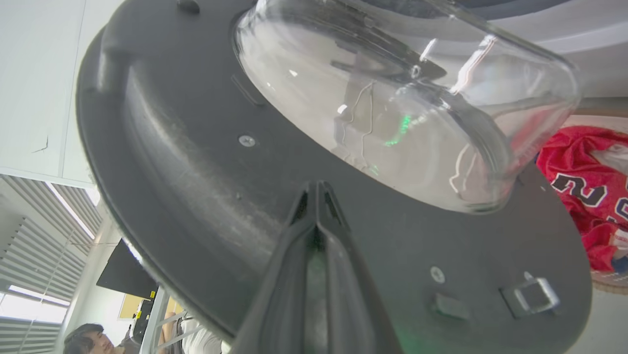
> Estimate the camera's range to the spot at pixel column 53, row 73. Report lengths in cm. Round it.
Around 91 cm
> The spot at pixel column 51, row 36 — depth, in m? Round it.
Around 0.87 m
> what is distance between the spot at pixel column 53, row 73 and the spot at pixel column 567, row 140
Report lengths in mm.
Around 1568 mm
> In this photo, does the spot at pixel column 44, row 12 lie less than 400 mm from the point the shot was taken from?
No
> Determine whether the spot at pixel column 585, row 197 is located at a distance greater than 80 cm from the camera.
No
